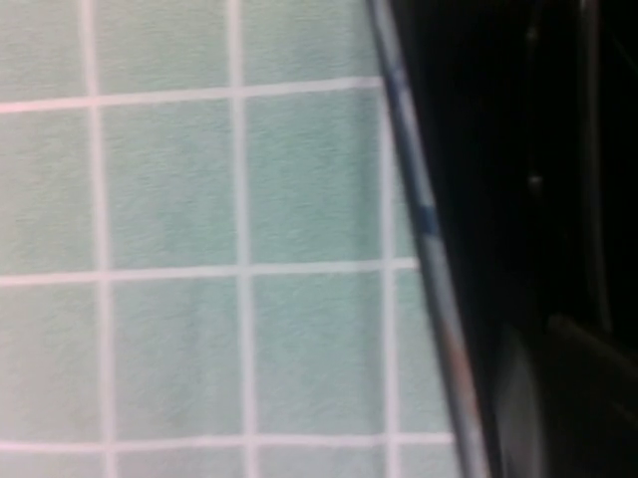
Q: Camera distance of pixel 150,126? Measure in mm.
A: Around 166 mm.
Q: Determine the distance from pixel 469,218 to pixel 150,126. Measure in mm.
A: Around 88 mm.
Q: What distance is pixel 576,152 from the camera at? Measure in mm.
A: Around 138 mm.
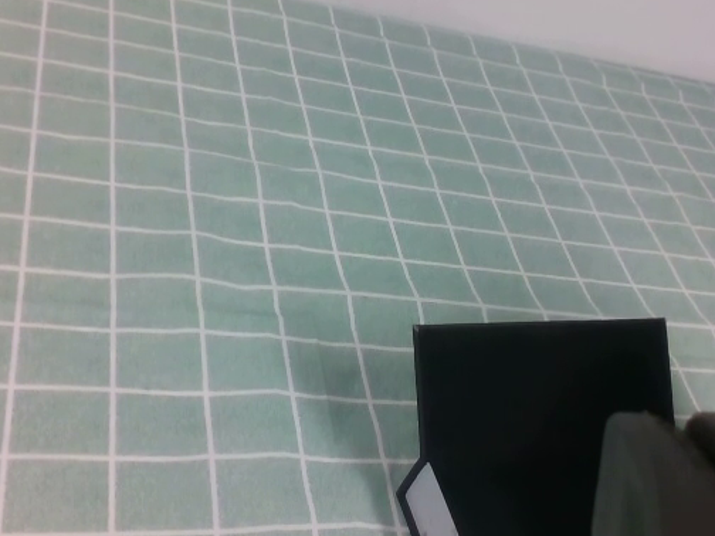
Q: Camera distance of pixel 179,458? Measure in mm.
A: Around 425 mm.
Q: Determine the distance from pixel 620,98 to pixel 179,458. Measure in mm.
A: Around 616 mm.
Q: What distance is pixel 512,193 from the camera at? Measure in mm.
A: Around 686 mm.
